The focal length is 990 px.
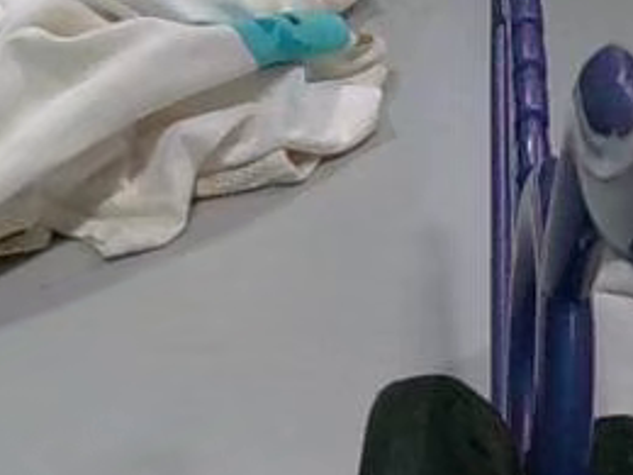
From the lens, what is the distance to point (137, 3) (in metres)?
0.46

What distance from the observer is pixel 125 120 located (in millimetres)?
402

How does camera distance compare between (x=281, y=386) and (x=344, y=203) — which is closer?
(x=281, y=386)

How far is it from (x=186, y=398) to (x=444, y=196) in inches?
6.00

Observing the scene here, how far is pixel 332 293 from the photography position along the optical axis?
1.152 ft

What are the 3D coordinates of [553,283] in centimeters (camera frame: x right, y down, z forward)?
(1.8, 0.3, 7.2)

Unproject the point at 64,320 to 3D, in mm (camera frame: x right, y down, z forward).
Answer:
(-88, 30, 363)

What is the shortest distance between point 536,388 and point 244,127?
0.37 metres

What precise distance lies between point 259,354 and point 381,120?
20.2 cm

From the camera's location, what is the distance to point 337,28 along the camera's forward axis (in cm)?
50.0

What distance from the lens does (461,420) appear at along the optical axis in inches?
3.22

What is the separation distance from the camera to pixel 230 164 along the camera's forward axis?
1.413 ft

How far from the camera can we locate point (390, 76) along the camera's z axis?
0.55 m

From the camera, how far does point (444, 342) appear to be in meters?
0.31

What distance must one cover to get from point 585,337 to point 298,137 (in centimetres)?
37.4

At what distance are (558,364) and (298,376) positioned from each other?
239mm

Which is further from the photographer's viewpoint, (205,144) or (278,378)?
(205,144)

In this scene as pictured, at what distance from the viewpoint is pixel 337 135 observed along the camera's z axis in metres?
0.45

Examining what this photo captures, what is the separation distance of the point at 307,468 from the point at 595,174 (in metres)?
0.21

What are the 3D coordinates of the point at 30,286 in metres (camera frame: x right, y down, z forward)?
(-0.107, 0.020, 0.390)
